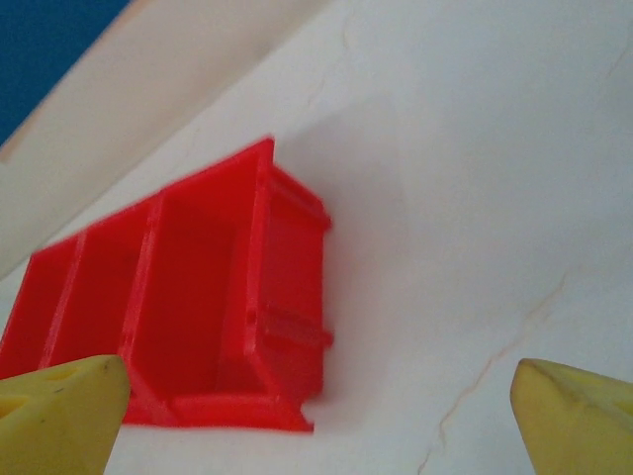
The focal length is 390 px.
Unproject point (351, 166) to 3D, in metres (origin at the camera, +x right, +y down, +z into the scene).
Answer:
(0.030, -0.057, 0.311)

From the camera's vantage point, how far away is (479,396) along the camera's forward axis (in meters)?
0.200

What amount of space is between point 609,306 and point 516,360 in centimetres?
5.0

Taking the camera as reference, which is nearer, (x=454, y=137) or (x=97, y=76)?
(x=454, y=137)

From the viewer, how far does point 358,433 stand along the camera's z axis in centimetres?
22.9

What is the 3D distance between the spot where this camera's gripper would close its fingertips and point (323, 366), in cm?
17.3

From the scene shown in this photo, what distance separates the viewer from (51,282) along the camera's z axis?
1.453 feet

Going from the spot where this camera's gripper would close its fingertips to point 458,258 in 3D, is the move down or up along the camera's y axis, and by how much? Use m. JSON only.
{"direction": "up", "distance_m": 0.021}

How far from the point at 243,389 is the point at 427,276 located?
161mm

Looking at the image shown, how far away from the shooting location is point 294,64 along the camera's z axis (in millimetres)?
414

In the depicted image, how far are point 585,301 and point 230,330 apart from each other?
24.5 cm

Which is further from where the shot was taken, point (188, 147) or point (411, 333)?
point (188, 147)

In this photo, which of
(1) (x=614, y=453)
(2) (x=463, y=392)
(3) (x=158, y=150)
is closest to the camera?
(1) (x=614, y=453)

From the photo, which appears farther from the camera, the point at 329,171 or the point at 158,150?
the point at 158,150

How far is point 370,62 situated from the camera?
13.56 inches

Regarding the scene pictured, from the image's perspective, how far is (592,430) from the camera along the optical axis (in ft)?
0.225

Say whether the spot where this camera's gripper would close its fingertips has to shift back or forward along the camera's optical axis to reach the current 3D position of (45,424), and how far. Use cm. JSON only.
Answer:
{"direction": "back", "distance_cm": 2.6}

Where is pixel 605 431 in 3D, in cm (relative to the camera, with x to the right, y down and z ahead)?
(4.9, 3.3, 6.6)

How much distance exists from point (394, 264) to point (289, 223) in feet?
0.247

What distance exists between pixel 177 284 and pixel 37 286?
0.241m

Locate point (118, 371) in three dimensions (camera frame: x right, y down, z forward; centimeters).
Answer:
(-4.6, 3.2, 9.1)

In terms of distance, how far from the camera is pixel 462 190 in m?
0.248

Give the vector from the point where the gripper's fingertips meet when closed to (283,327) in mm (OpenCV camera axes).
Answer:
(-19, 18, 131)

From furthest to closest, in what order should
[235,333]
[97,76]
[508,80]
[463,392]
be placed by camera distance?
[97,76] → [235,333] → [508,80] → [463,392]

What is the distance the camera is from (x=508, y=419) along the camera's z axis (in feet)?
0.618

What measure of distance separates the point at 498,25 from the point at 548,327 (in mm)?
216

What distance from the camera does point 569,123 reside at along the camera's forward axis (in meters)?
0.224
